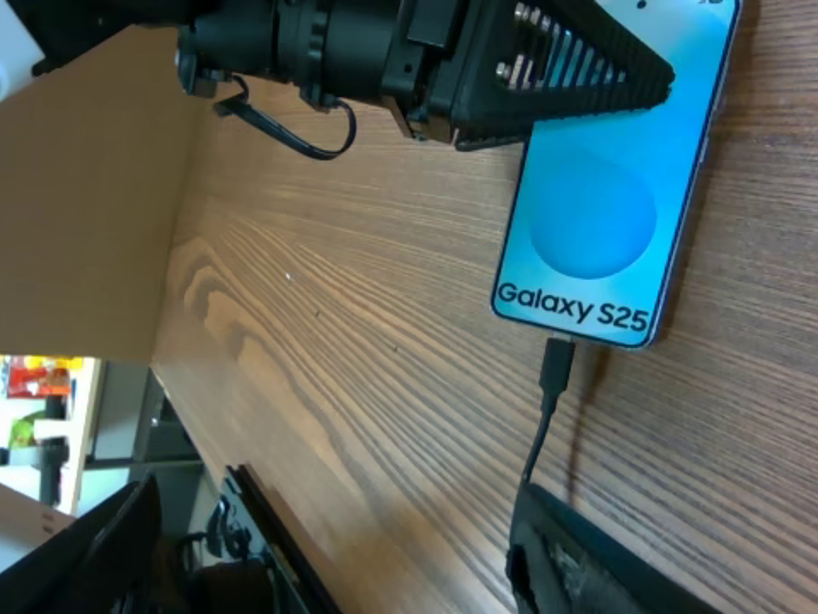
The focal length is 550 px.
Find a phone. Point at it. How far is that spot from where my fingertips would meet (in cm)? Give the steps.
Where the fingertips would meet: at (334, 508), depth ≈ 9.5 cm
Phone: at (607, 176), depth ≈ 22.9 cm
Ahead = object depth - fingertip depth = 22.9 - 9.5 = 13.4 cm
Right of the fingertips ≈ 11.4 cm
Down from the fingertips ≈ -8.9 cm
Distance = √(ahead² + right² + down²) = √(13.4² + 11.4² + (-8.9)²) = 19.7 cm
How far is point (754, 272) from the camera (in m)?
0.201
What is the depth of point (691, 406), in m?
0.215
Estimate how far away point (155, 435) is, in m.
2.591
